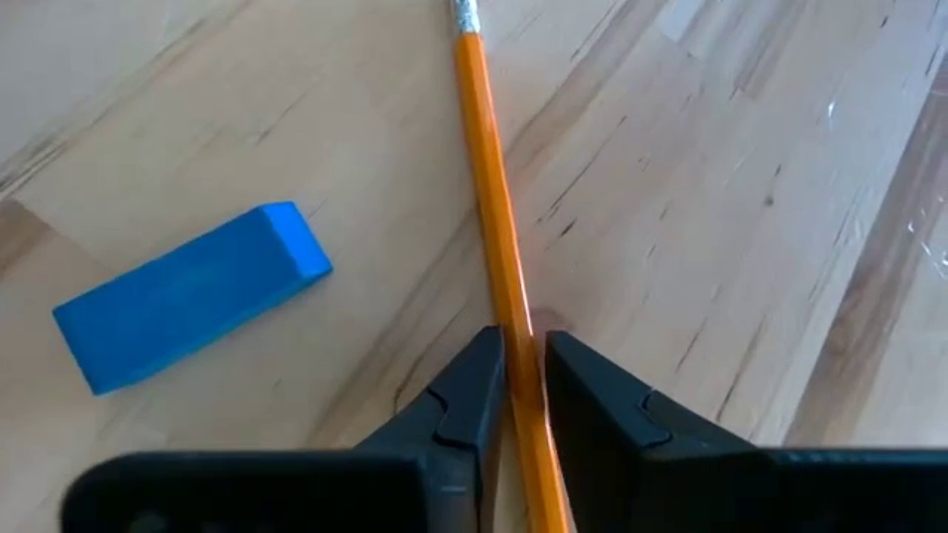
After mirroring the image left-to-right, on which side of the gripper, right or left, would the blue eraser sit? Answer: Right.
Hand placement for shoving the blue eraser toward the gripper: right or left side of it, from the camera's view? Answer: Left.
